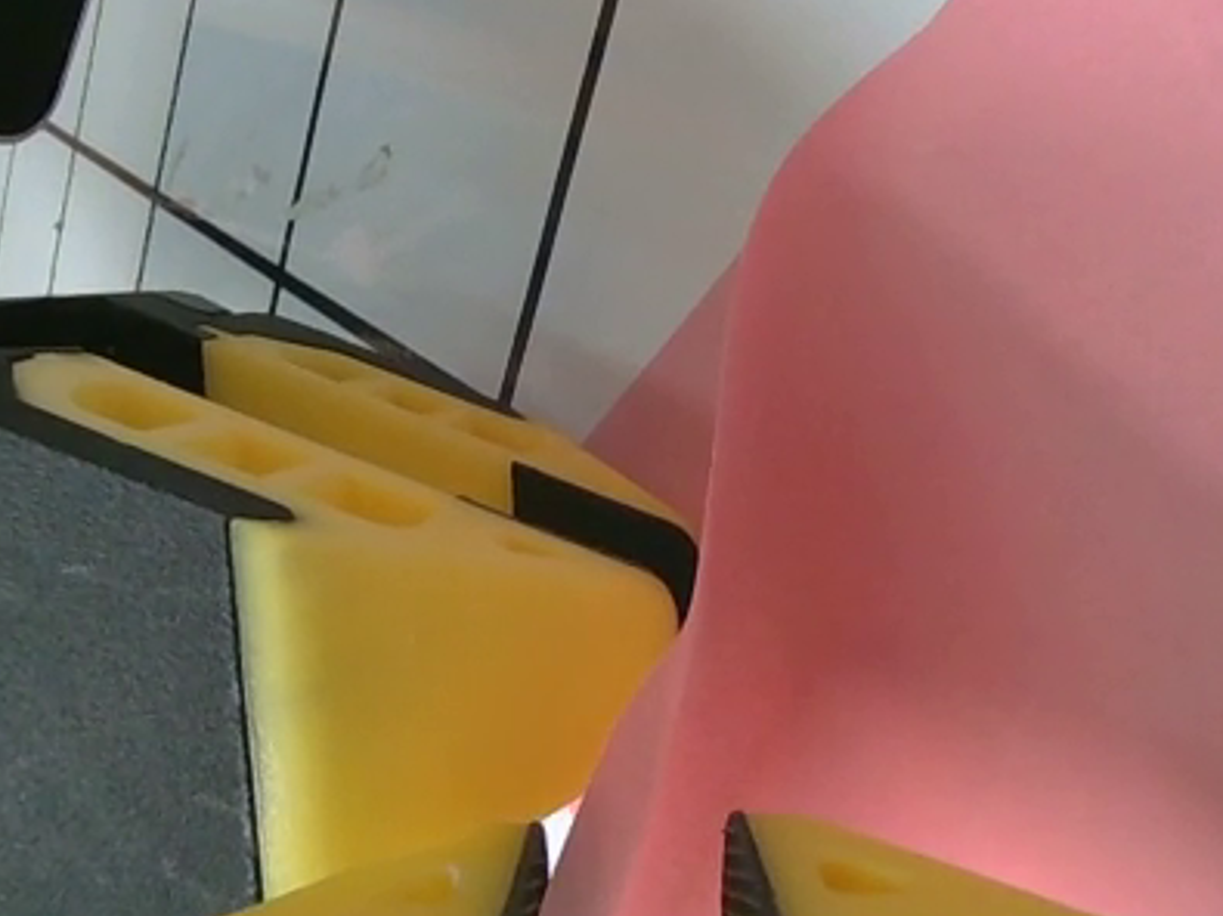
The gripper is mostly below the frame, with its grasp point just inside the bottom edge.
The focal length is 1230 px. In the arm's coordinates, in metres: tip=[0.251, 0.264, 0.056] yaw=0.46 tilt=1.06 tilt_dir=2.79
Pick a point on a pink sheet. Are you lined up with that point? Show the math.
Pink sheet: pixel (1153, 574)
Where the gripper would land, going straight down: (998, 835)
Offset right in the image: about 0.020 m
Offset up in the image: about 0.024 m
Image right, in the arm's axes = (cos(yaw), sin(yaw)) = (cos(0.46), sin(0.46)) = (0.896, 0.444)
Image up, in the arm's axes = (-sin(yaw), cos(yaw)) = (-0.444, 0.896)
Move = offset right * image right + offset up * image up = 0.020 * (0.896, 0.444) + 0.024 * (-0.444, 0.896) = (0.007, 0.030) m
Goal = tip + move = (0.251, 0.264) + (0.007, 0.030) = (0.258, 0.294) m
Distance to move = sqrt(0.007^2 + 0.030^2) = 0.031 m
Lined up (within 0.02 m)? 0.031 >= 0.02, so no
